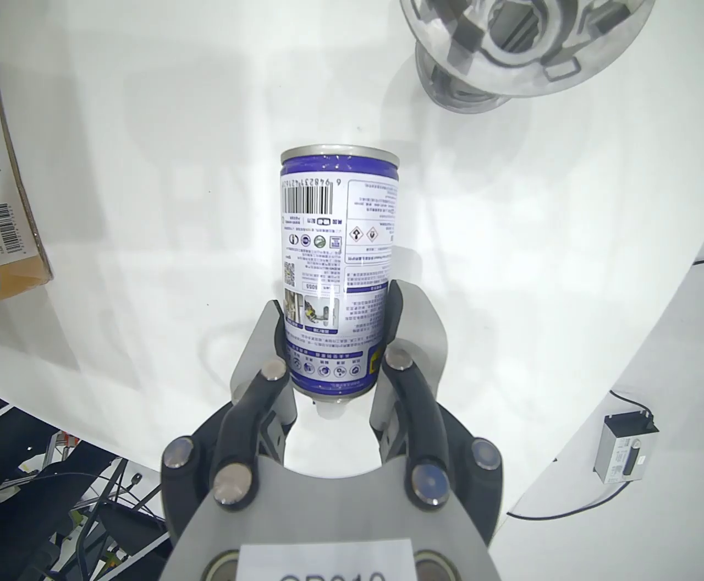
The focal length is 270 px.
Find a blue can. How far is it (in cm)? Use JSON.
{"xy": [338, 192], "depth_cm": 8.4}
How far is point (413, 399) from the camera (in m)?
0.074
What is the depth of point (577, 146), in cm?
9.8
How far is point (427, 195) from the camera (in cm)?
11.8
